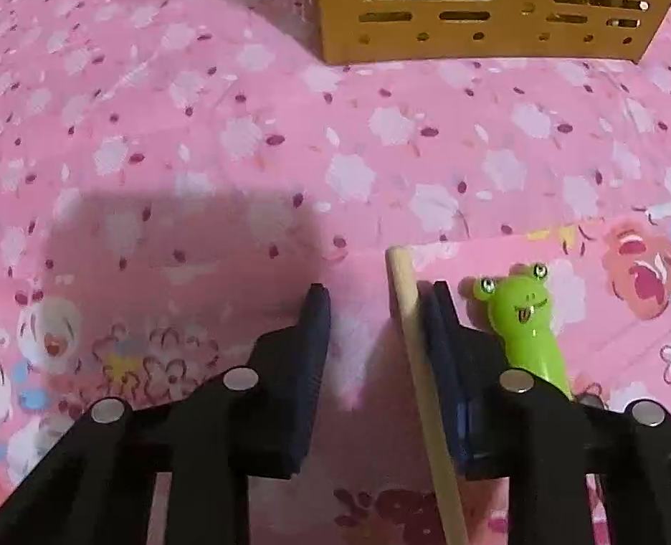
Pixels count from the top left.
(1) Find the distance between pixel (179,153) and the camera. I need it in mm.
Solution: About 147 mm
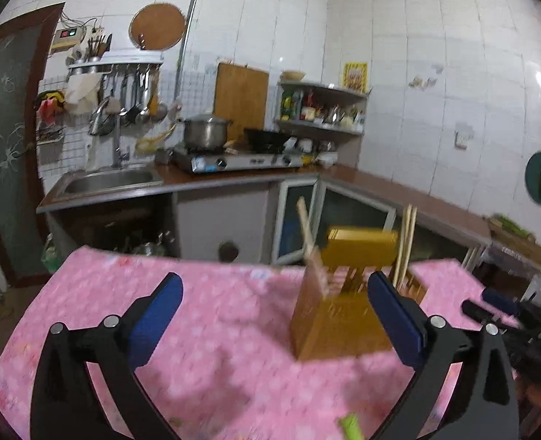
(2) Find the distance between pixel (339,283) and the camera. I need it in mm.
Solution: About 298 mm
